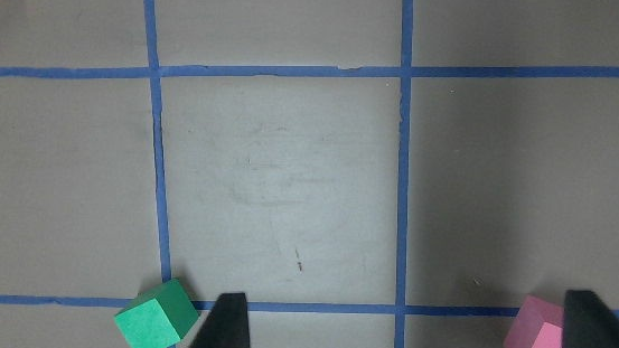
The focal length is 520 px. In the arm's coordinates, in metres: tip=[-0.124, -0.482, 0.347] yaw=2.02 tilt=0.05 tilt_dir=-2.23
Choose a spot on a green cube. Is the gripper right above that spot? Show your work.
Green cube: at (158, 319)
Where the gripper would land: (396, 156)
Error right in the picture ≈ -0.226 m
Error up in the picture ≈ -0.146 m
Picture right, in the arm's axes = (cos(yaw), sin(yaw)) = (cos(2.02), sin(2.02)) = (-0.434, 0.901)
Picture up, in the arm's axes = (-sin(yaw), cos(yaw)) = (-0.901, -0.434)
Move = error right × picture right + error up × picture up = -0.226 × (-0.434, 0.901) + (-0.146) × (-0.901, -0.434) = (0.230, -0.140) m
Goal = tip + move = (-0.124, -0.482) + (0.230, -0.140) = (0.106, -0.622) m
Length of the move = √(0.230² + (-0.140)²) = 0.269 m
Lined up (within 0.02 m)? 0.269 ≥ 0.02, so no
